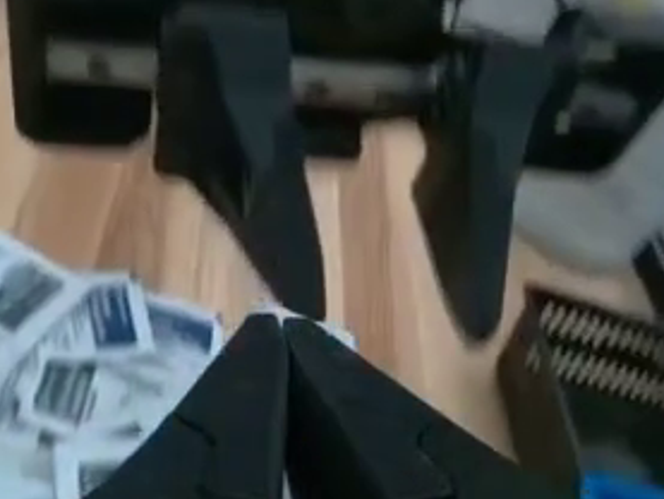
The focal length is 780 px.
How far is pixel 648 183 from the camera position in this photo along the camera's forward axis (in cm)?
49.9

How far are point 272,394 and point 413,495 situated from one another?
23mm

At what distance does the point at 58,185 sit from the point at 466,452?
35.2 cm

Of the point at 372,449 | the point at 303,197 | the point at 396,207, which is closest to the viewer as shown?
the point at 372,449

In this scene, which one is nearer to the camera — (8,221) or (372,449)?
(372,449)

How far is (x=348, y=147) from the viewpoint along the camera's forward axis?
0.24 metres

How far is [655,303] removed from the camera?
546 millimetres

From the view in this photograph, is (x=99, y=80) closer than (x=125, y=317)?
Yes

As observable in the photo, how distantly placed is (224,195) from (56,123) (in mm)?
61

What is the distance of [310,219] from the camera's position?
17.5 cm

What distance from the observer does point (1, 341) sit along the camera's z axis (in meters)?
0.31

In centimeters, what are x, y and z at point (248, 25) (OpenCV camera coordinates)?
(-2.1, -5.5, 19.0)

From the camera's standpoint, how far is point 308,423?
8.7cm

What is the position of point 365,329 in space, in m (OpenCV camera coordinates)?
(0.016, 0.041, 0.418)

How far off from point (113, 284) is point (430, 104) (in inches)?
7.51

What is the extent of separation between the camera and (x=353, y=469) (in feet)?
0.24

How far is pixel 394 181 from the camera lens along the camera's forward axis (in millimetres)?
522

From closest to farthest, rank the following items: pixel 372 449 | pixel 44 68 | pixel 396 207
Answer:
pixel 372 449
pixel 44 68
pixel 396 207

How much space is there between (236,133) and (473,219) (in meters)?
0.06

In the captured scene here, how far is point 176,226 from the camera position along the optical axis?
40.4 centimetres

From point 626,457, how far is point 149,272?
10.35 inches

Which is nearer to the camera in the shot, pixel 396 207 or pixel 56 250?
pixel 56 250

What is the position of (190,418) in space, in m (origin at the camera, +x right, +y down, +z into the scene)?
(-0.014, 0.016, 0.074)
